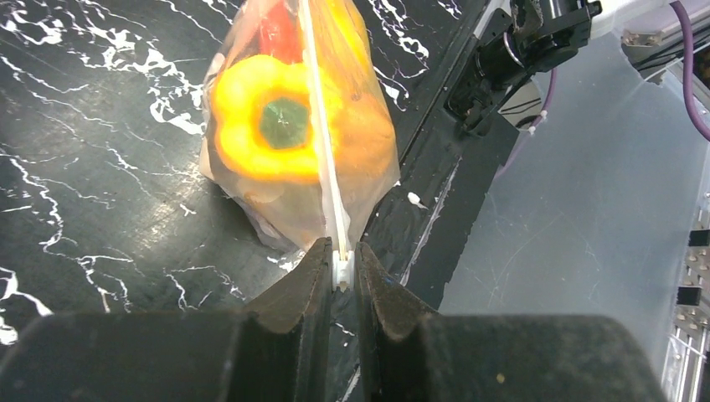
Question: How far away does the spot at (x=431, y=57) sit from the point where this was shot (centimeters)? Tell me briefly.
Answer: Estimated at 47.1 centimetres.

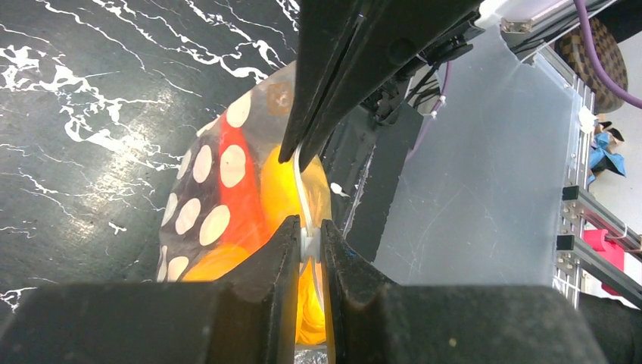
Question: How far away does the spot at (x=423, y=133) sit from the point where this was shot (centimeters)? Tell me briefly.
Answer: Estimated at 50.6 centimetres.

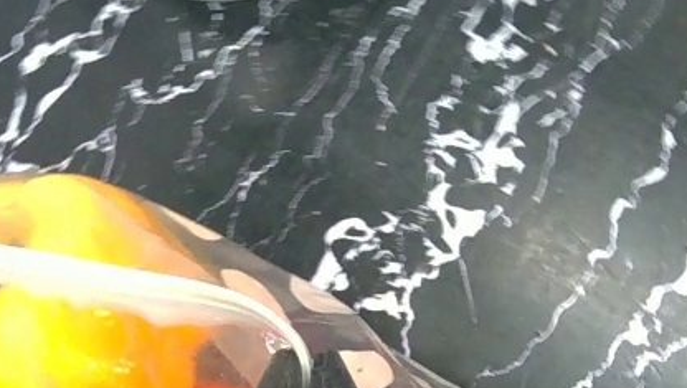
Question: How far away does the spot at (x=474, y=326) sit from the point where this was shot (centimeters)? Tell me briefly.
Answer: Estimated at 31.9 centimetres.

